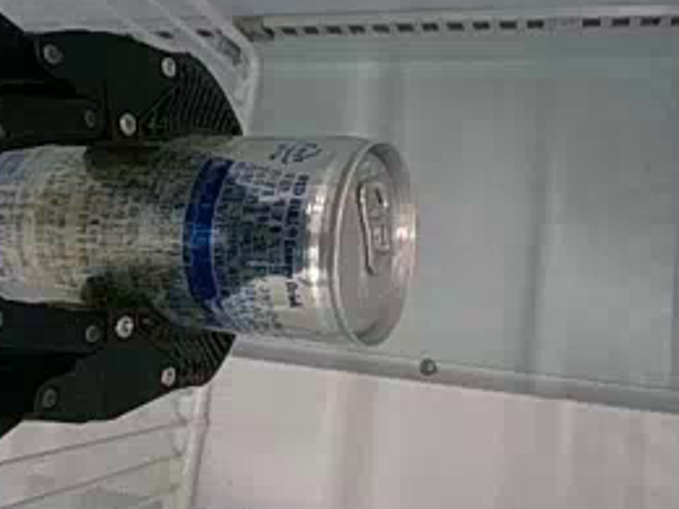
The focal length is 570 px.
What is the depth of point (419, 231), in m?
0.33
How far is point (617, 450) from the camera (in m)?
0.27
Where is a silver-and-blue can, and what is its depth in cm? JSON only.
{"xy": [262, 238], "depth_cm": 12.9}
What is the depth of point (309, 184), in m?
0.13
